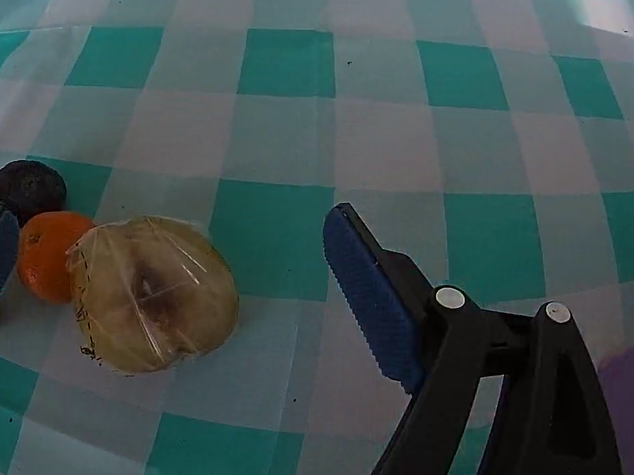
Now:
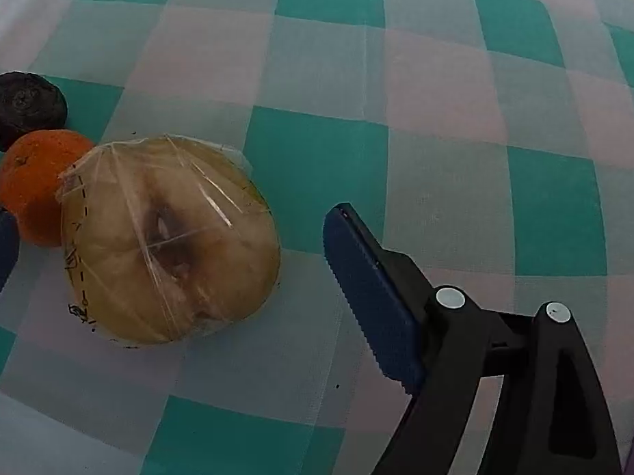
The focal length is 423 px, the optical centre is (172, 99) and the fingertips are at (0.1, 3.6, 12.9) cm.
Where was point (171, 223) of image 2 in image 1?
[153, 282]
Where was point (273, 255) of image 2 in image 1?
[233, 302]
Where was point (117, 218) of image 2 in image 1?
[112, 280]
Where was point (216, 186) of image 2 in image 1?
[185, 253]
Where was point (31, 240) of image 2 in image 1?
[46, 298]
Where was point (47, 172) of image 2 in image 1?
[56, 248]
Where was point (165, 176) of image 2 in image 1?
[146, 247]
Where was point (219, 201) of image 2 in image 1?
[188, 264]
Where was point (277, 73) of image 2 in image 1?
[240, 148]
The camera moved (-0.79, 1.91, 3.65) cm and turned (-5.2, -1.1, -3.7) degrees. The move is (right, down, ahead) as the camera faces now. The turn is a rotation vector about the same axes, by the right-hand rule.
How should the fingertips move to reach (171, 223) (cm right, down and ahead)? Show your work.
In image 1: (153, 282)
Lens distortion: too large to triangulate
Depth ≈ 11.1 cm
Right of the camera = (x - centre x) × depth / focal length = (171 - 172) × 11.1 / 423 = 0.0 cm
Down from the camera = (y - centre y) × depth / focal length = (223 - 99) × 11.1 / 423 = 3.3 cm
Offset = (right, down, depth) - fingertips = (0.0, 3.3, 11.1) - (0.1, 3.6, 12.9) = (-0.1, -0.3, -1.8) cm
Between the fingers? yes
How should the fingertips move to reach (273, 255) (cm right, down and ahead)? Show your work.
In image 1: (233, 302)
Lens distortion: large, but it has little effect on this depth
With the camera's turn undone = (233, 302) rotated by (5.2, 1.1, 3.7) degrees = (227, 261)
Parallax in x = 227 - 273 = -46 px
Pixels from centre = 227 - 172 = 55 px
Depth = (focal length × move right - pixels from centre × move ahead) / parallax = (423 × (-0.79) - 55 × 3.65) / (-46) = (-334.17 - 200.75) / (-46) = -534.92 / (-46) = 11.6 cm
Right of the camera ≈ 3.0 cm
Down from the camera ≈ 4.6 cm
Offset = (right, down, depth) - fingertips = (3.0, 4.6, 11.6) - (0.1, 3.6, 12.9) = (2.9, 1.0, -1.3) cm
Between the fingers? maybe
